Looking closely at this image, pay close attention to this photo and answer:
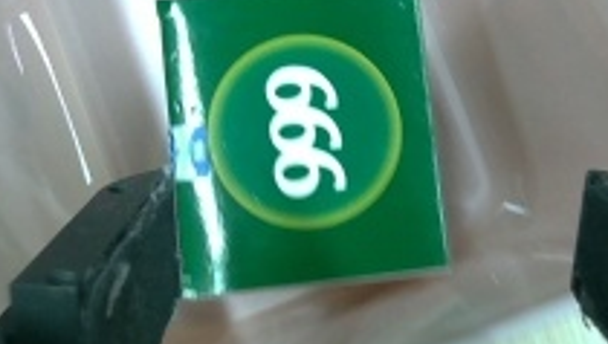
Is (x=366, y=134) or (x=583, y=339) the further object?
(x=583, y=339)

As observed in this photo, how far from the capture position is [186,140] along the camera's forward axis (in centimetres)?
18.1

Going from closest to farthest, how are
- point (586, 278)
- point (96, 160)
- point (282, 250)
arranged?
point (586, 278), point (282, 250), point (96, 160)

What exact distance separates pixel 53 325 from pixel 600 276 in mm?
74

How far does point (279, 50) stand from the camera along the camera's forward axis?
18.3cm

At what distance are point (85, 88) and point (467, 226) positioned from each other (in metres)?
0.164

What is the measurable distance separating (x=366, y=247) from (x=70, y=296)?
0.118m

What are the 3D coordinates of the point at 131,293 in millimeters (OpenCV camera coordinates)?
(-22, 16, 81)

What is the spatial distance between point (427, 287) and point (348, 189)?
0.046 metres

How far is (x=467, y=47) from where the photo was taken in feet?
0.824

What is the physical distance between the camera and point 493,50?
241 millimetres

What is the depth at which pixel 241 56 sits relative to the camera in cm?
18.3

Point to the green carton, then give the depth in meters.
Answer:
[311,151], 0.180 meters

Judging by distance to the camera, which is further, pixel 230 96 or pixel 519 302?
pixel 230 96

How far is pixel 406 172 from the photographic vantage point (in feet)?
0.589

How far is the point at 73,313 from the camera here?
0.069m

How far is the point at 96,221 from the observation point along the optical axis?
0.085m

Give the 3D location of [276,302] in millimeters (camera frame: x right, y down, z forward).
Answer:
(-11, 51, 247)
